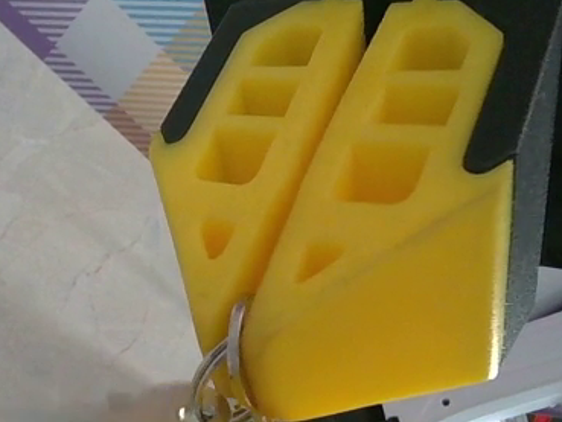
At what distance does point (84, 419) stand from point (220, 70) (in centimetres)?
37.7

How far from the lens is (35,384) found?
40.1 cm

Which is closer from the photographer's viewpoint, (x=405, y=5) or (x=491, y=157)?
(x=491, y=157)

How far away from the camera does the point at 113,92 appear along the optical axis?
2.281 feet

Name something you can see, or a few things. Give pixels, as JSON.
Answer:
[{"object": "ring", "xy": [210, 393]}]

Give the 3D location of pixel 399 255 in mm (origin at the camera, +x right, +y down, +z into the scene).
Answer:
(14, 5, 68)

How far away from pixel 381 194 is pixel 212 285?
0.026 m

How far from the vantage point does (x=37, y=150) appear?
540 millimetres

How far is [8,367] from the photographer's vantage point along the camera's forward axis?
0.393 m

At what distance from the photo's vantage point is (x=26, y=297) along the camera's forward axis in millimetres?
438

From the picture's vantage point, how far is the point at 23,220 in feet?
1.576

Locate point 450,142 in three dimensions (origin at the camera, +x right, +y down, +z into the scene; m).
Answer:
(0.021, -0.008, 0.075)

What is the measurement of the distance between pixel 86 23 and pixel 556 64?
0.654m

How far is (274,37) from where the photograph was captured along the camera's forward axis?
102mm

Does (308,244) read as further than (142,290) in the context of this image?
No

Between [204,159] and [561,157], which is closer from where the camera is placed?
[204,159]

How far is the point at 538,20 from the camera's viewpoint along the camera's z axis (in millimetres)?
85

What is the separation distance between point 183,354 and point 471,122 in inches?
18.84
